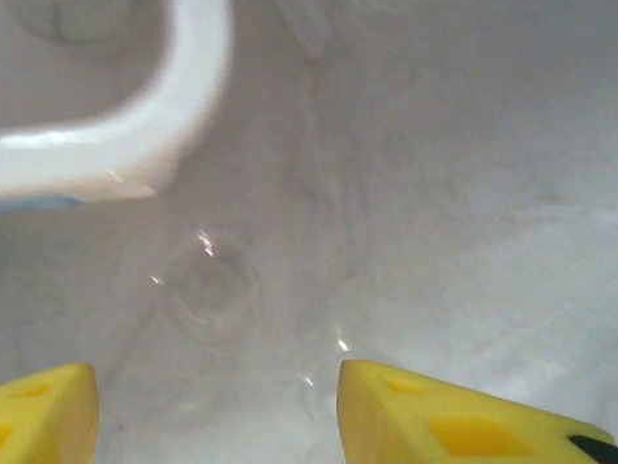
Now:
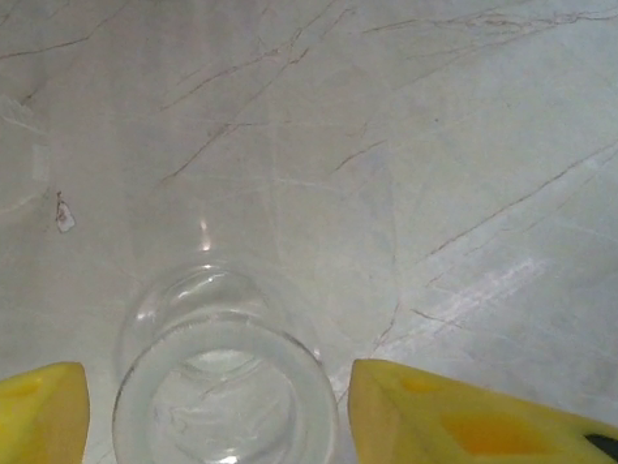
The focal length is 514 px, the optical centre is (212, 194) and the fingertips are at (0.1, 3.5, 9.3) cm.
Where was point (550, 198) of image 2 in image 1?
[544, 326]
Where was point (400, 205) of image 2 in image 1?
[453, 325]
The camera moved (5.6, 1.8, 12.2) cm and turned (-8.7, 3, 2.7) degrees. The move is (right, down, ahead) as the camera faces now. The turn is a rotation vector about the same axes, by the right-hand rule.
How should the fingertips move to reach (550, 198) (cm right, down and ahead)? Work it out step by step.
Match in image 1: (544, 326)
Lens distortion: too large to triangulate
Depth by eye: about 15.6 cm
Right of the camera = (x - centre x) * depth / focal length = (550 - 212) * 15.6 / 514 = 10.3 cm
Down from the camera = (y - centre y) * depth / focal length = (198 - 194) * 15.6 / 514 = 0.1 cm
Offset = (right, down, depth) - fingertips = (10.3, 0.1, 15.6) - (0.1, 3.5, 9.3) = (10.2, -3.4, 6.3) cm
Between the fingers? no
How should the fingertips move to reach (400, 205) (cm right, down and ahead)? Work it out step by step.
Match in image 1: (453, 325)
Lens distortion: small, but there's too little parallax to triangulate reliably
Depth by eye: about 15.6 cm
Right of the camera = (x - centre x) * depth / focal length = (400 - 212) * 15.6 / 514 = 5.7 cm
Down from the camera = (y - centre y) * depth / focal length = (205 - 194) * 15.6 / 514 = 0.3 cm
Offset = (right, down, depth) - fingertips = (5.7, 0.3, 15.6) - (0.1, 3.5, 9.3) = (5.6, -3.2, 6.3) cm
Between the fingers? no
